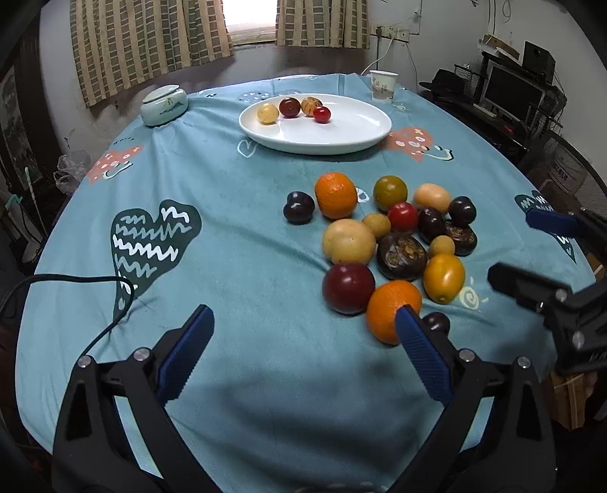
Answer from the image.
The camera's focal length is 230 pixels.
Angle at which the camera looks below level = 53°
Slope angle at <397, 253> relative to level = 15°
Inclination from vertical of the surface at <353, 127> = 87°
